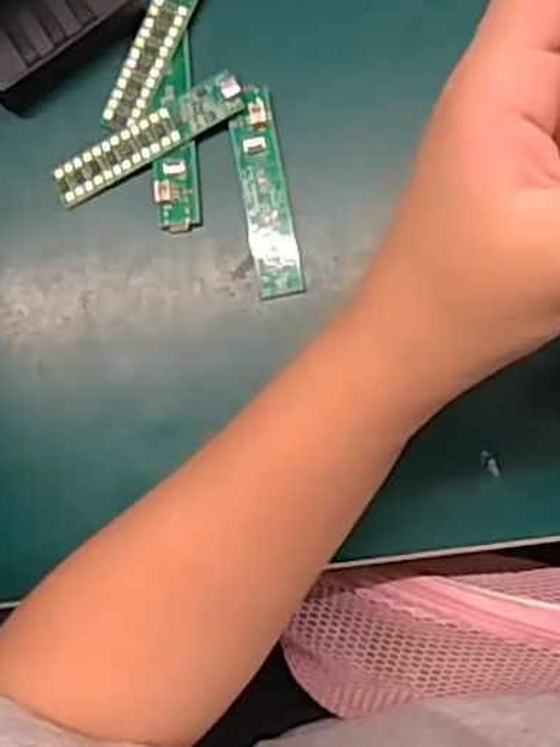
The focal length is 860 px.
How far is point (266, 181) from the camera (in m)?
0.337
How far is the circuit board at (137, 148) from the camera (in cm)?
34.3
